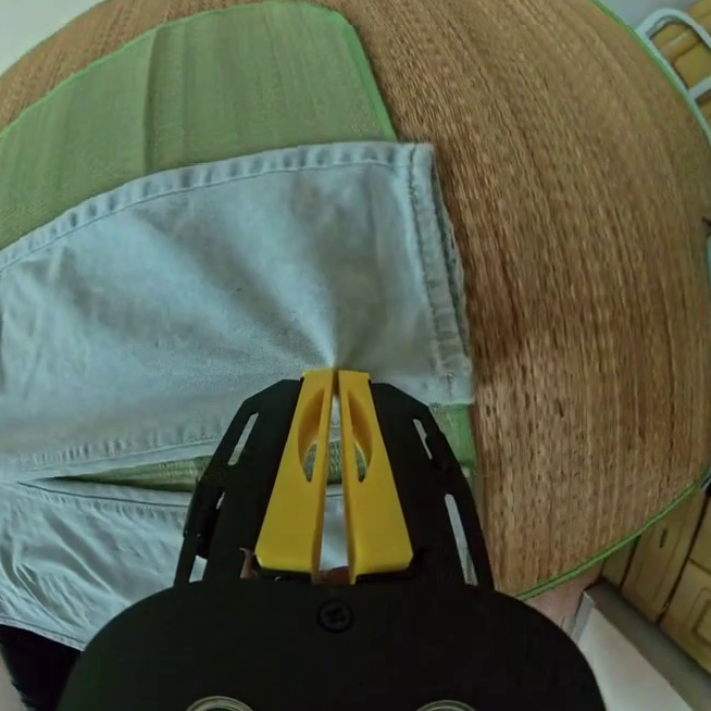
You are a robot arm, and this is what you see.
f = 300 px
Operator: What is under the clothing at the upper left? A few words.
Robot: Green woven mat
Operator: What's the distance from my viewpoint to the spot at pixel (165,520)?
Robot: 8.6 in or so.
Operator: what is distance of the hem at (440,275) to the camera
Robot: 9.3 in.
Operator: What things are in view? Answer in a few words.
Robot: Pale pants, woven mats, gripper, wooden furniture
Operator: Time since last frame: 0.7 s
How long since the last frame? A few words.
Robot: 0.7 s
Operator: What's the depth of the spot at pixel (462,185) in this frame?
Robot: It's 9.6 in away.
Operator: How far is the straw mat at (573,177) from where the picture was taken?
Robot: It's about 10.0 in away.
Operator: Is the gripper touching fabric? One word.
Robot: Yes
